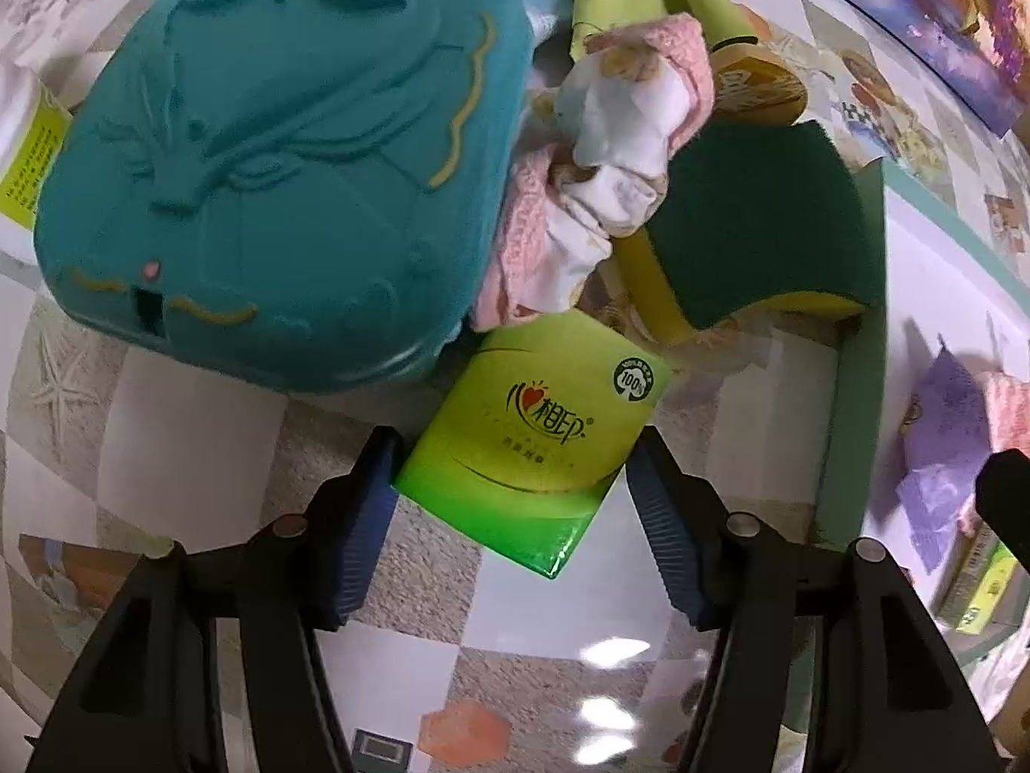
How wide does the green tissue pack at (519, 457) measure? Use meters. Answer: 0.046m.
